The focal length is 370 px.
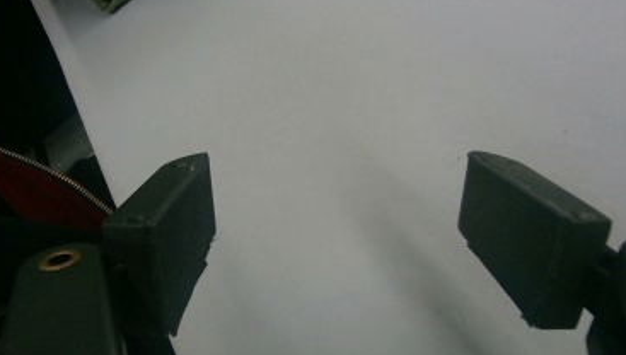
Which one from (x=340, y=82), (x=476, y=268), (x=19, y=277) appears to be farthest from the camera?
(x=340, y=82)

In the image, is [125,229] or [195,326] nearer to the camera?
[125,229]

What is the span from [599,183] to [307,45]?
0.170 metres

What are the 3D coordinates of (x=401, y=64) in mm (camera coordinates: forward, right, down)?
(202, 48, -61)

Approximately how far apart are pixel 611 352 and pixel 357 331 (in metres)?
0.089

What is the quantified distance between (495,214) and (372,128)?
10.5 centimetres

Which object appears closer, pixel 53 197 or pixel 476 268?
pixel 476 268

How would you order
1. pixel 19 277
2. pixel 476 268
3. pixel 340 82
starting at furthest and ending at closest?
pixel 340 82 → pixel 476 268 → pixel 19 277

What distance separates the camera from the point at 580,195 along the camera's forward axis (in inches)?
5.49

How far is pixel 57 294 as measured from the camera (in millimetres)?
59

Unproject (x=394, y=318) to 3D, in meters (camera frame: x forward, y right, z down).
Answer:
(0.140, 0.031, 0.054)

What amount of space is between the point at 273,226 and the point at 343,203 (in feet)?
0.116

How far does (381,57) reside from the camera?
20.9cm

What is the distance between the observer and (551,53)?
17.4 cm

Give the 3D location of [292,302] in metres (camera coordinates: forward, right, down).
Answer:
(0.156, -0.009, 0.053)

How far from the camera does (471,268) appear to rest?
14.0 centimetres

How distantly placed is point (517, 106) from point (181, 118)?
192 mm

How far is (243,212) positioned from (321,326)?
0.070 m

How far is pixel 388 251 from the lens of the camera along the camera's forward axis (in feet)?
0.504

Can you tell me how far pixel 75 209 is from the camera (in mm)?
255

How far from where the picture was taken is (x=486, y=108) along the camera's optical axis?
17.1 cm

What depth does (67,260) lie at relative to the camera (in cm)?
6.8

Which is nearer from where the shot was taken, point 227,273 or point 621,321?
point 621,321
